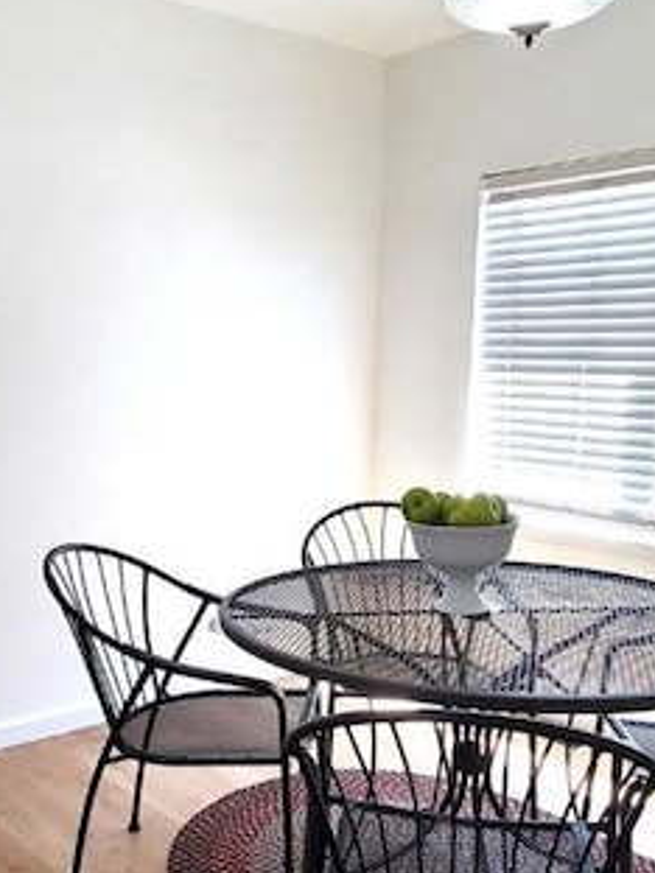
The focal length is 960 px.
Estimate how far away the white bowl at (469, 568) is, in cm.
197.4
